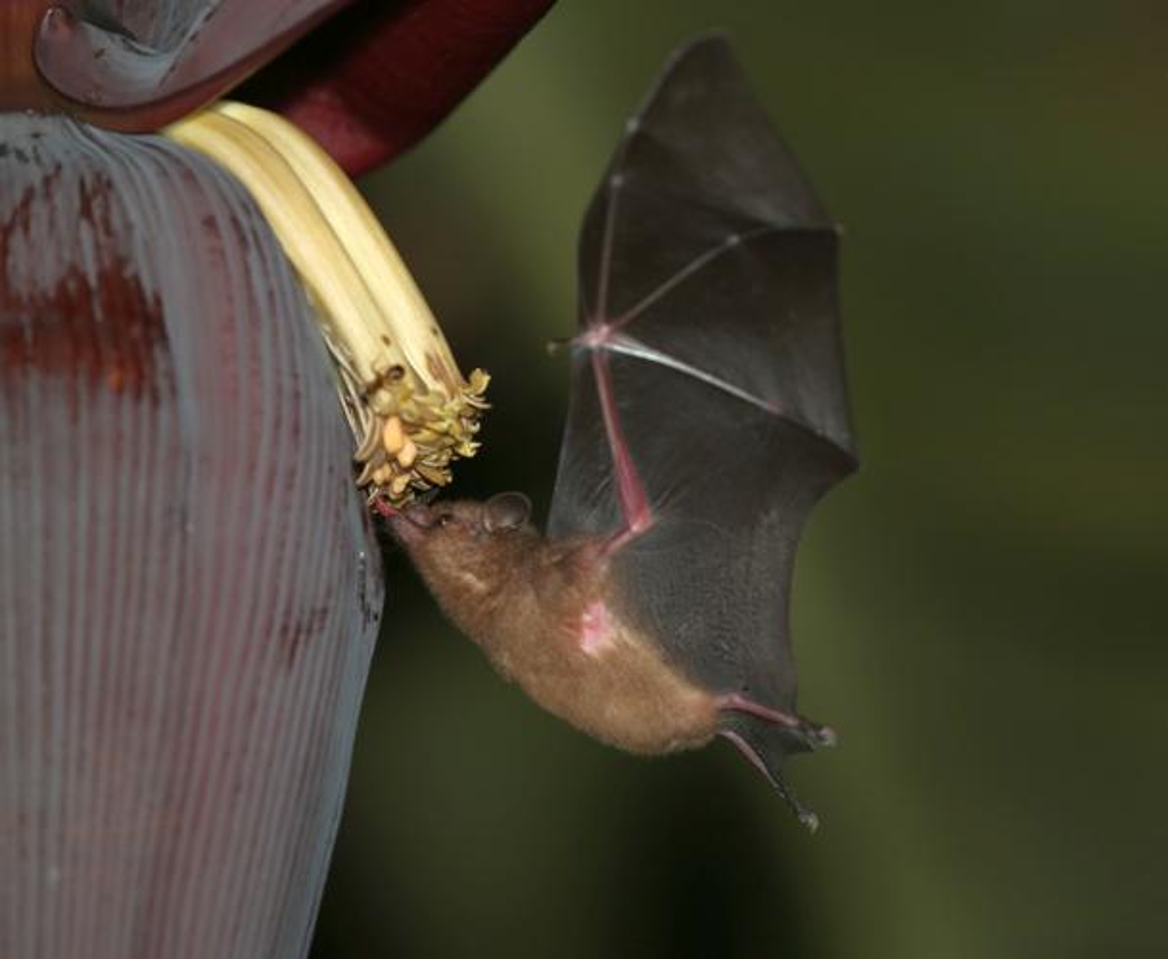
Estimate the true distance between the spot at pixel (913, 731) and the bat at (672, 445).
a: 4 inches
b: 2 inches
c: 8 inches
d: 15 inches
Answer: a
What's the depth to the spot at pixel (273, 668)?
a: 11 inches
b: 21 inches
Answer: b
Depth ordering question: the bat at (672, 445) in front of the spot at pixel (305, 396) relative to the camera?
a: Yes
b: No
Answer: b
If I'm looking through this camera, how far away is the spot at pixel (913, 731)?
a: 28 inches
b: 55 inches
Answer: a
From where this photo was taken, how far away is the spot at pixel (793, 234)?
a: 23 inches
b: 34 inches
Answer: a
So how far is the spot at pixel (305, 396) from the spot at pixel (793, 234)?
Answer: 4 inches
